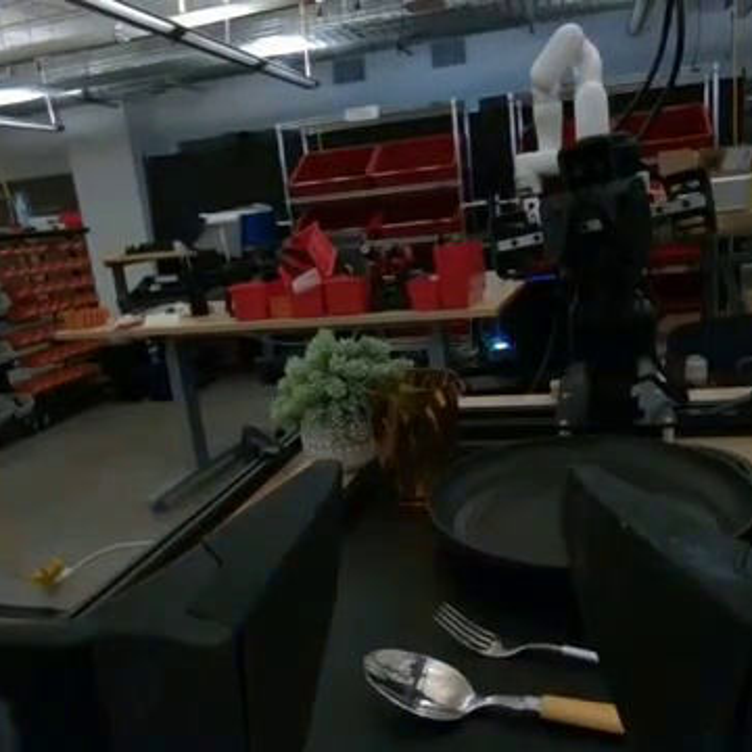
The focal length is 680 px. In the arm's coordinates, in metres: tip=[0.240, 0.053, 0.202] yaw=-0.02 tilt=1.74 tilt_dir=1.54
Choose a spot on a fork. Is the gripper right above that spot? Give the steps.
Fork: pixel (471, 636)
Spot straight below the gripper: below the image
Gap right in the image: about 0.012 m
Gap up in the image: about 0.283 m
Image right, in the arm's axes = (cos(yaw), sin(yaw)) = (cos(-0.02), sin(-0.02)) = (1.000, -0.020)
Image up, in the arm's axes = (-sin(yaw), cos(yaw)) = (0.020, 1.000)
Move = gap right * image right + gap up * image up = 0.012 * (1.000, -0.020) + 0.283 * (0.020, 1.000) = (0.018, 0.283) m
Target = tip + move = (0.240, 0.053) + (0.018, 0.283) = (0.258, 0.336) m
Length of the move = sqrt(0.018^2 + 0.283^2) = 0.284 m
Lined up (within 0.02 m)? 0.284 >= 0.02, so no
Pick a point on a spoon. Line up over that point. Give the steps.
Spoon: pixel (420, 682)
Spot straight below the gripper: below the image
Gap right in the image: about -0.019 m
Gap up in the image: about 0.222 m
Image right, in the arm's axes = (cos(yaw), sin(yaw)) = (cos(-0.02), sin(-0.02)) = (1.000, -0.020)
Image up, in the arm's axes = (-sin(yaw), cos(yaw)) = (0.020, 1.000)
Move = gap right * image right + gap up * image up = -0.019 * (1.000, -0.020) + 0.222 * (0.020, 1.000) = (-0.015, 0.222) m
Target = tip + move = (0.240, 0.053) + (-0.015, 0.222) = (0.225, 0.275) m
Length of the move = sqrt((-0.015)^2 + 0.222^2) = 0.223 m
Already lined up (within 0.02 m)? 0.223 >= 0.02, so no
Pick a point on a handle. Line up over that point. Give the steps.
Handle: pixel (569, 711)
Spot straight below the gripper: below the image
Gap right in the image: about 0.055 m
Gap up in the image: about 0.200 m
Image right, in the arm's axes = (cos(yaw), sin(yaw)) = (cos(-0.02), sin(-0.02)) = (1.000, -0.020)
Image up, in the arm's axes = (-sin(yaw), cos(yaw)) = (0.020, 1.000)
Move = gap right * image right + gap up * image up = 0.055 * (1.000, -0.020) + 0.200 * (0.020, 1.000) = (0.059, 0.199) m
Target = tip + move = (0.240, 0.053) + (0.059, 0.199) = (0.299, 0.252) m
Length of the move = sqrt(0.059^2 + 0.199^2) = 0.208 m
Already lined up (within 0.02 m)? 0.208 >= 0.02, so no
